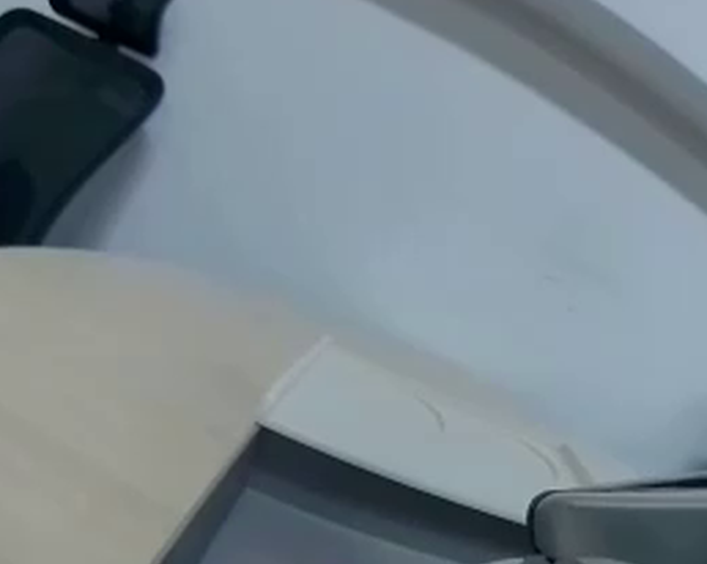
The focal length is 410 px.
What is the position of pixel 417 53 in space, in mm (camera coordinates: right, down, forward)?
(100, -471, 831)

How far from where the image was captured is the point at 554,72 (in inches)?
29.87

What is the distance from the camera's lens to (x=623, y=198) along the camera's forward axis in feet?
2.404

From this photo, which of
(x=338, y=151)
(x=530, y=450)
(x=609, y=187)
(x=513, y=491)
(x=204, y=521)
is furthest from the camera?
(x=338, y=151)

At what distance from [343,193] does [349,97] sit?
19.7 cm

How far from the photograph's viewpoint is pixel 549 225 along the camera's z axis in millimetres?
779

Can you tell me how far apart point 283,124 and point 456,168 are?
0.372 metres

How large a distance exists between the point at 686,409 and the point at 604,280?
396 millimetres

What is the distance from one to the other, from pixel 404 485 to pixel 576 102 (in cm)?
83.1

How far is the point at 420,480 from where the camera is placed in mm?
218

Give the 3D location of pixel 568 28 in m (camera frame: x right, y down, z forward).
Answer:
(0.384, -0.546, 0.724)

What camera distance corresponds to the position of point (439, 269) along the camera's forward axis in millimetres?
845

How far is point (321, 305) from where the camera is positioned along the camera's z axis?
91.4cm

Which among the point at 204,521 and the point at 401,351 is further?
the point at 401,351

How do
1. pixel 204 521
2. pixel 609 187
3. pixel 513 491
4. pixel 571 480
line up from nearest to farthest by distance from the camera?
pixel 204 521 < pixel 513 491 < pixel 571 480 < pixel 609 187

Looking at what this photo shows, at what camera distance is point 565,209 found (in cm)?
76.8

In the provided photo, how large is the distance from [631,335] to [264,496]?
810 millimetres

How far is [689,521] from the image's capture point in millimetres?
83

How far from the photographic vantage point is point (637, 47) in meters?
0.619

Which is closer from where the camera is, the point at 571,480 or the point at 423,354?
the point at 571,480

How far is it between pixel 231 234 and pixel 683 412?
3.649 feet

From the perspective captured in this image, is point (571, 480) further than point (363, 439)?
Yes

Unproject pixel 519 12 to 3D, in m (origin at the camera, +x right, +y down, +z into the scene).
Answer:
(0.291, -0.585, 0.772)
